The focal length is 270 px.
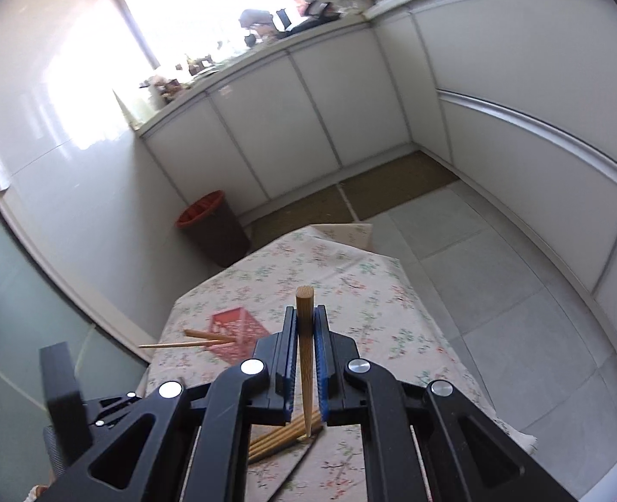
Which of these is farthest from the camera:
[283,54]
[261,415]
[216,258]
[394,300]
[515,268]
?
[216,258]

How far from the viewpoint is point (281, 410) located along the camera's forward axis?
6.2 centimetres

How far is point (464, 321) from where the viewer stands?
23.00 inches

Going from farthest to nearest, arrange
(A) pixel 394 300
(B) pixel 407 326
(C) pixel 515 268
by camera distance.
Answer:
(C) pixel 515 268
(A) pixel 394 300
(B) pixel 407 326

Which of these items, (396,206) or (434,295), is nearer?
(434,295)

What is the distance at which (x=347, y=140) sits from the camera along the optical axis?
1203 millimetres

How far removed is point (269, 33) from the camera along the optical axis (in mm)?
1163

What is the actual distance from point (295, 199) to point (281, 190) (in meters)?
0.090

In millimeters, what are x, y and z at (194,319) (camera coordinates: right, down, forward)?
(-288, 174, 612)

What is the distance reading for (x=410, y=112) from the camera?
105.1 cm

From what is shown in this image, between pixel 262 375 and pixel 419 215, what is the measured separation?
0.985m

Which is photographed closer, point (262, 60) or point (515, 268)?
point (515, 268)

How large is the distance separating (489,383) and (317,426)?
42.3 centimetres

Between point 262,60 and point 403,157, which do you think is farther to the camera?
point 403,157

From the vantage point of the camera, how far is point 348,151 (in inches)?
48.95

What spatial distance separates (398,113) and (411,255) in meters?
0.761

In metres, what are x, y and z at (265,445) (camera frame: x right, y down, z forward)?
(-0.064, 0.291, 0.316)

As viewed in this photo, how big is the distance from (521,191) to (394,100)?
0.795 metres

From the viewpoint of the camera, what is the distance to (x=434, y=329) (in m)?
0.371

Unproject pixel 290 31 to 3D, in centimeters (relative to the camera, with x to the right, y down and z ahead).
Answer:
(-8.4, -108.3, 97.6)

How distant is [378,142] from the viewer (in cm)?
122.7

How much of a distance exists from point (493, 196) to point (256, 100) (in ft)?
3.431

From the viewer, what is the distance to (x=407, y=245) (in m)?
0.859
